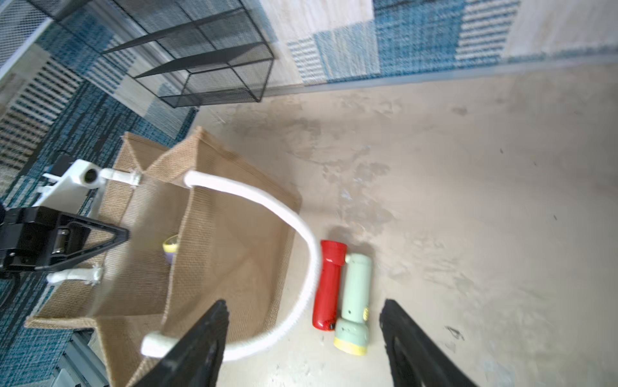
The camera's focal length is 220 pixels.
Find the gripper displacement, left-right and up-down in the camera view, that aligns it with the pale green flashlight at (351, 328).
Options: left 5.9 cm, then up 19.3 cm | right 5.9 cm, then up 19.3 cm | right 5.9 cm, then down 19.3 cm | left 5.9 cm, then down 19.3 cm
right 5.9 cm, then down 19.3 cm
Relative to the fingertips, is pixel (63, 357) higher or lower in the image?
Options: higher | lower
lower
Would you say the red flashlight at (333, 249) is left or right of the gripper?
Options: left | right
right
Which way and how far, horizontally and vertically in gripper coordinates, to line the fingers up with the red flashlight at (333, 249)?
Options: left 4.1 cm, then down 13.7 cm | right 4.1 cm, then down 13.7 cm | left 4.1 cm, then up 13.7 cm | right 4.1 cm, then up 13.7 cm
right 4.1 cm, then down 13.7 cm
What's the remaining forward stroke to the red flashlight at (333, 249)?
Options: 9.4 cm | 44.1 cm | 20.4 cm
20.4 cm
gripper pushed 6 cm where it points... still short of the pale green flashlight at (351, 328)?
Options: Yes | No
Yes
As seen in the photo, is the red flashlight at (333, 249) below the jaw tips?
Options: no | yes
no
